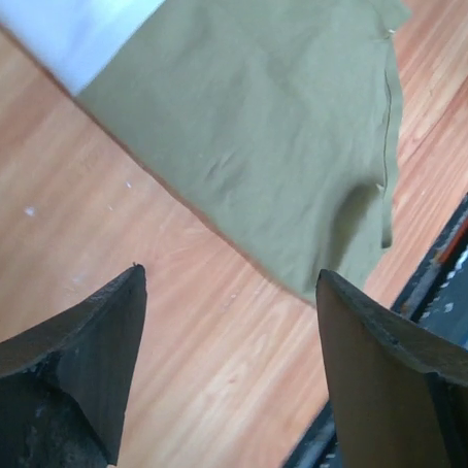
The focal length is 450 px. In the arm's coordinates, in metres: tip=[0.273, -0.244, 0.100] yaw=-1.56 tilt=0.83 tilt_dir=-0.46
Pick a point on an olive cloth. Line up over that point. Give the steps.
Olive cloth: at (246, 94)
Where the gripper would land: (149, 229)
Gap right in the picture ≈ 0.054 m
Gap up in the picture ≈ 0.071 m
Picture right, in the arm's axes = (cos(yaw), sin(yaw)) = (cos(-1.56), sin(-1.56)) = (0.011, -1.000)
Picture up, in the arm's axes = (-sin(yaw), cos(yaw)) = (1.000, 0.011)
Move = gap right × picture right + gap up × picture up = 0.054 × (0.011, -1.000) + 0.071 × (1.000, 0.011) = (0.072, -0.053) m
Target = tip + move = (0.273, -0.244) + (0.072, -0.053) = (0.345, -0.297) m
Distance to move = √(0.072² + (-0.053)²) = 0.089 m
Lined up to begin with (within 0.02 m)? 0.089 ≥ 0.02, so no
